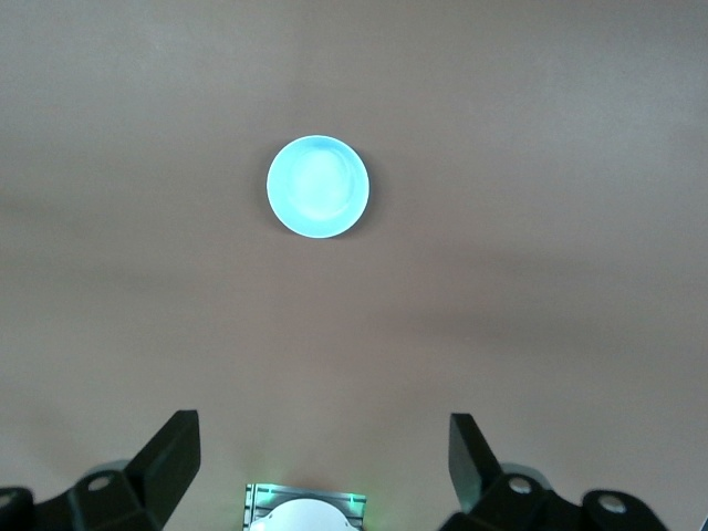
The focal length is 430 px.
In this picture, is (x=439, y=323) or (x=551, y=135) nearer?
(x=551, y=135)

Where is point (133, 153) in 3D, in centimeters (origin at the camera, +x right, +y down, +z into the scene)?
(-27.8, -14.2, 52.8)

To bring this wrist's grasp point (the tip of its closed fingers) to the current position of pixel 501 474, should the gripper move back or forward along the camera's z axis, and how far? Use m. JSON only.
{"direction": "back", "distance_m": 0.051}

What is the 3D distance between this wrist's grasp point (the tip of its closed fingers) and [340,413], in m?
0.51

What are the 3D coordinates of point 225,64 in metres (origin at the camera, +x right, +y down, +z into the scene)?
(-0.155, -0.238, 0.499)

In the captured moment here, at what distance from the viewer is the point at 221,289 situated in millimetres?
584

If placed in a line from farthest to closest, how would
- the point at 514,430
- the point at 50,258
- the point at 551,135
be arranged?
the point at 514,430 → the point at 50,258 → the point at 551,135

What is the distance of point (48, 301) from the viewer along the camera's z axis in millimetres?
586

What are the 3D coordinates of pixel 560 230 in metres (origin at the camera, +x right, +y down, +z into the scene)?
(0.269, -0.048, 0.563)

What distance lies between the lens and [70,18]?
1.583 feet

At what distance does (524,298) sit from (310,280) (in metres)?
0.30

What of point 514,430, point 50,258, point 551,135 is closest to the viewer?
point 551,135

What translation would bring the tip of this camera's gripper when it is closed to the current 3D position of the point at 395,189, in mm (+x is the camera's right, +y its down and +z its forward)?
(60, -158, 381)

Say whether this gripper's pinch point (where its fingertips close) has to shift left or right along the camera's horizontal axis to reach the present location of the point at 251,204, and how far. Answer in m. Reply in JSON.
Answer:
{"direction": "left", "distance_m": 0.124}

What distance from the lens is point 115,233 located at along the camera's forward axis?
55.8cm

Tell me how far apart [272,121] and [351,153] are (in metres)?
0.11

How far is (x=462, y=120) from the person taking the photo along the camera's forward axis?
1.708 ft

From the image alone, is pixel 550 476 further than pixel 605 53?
Yes

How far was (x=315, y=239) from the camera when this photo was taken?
56.4 cm

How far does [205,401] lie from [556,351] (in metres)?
0.52

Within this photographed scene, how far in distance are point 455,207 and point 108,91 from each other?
44.6 centimetres

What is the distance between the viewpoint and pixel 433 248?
569 mm

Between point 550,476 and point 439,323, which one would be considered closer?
point 439,323

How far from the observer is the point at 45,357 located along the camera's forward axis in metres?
0.61

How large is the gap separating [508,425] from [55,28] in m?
0.79

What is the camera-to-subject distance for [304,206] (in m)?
0.55

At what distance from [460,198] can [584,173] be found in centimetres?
16.0
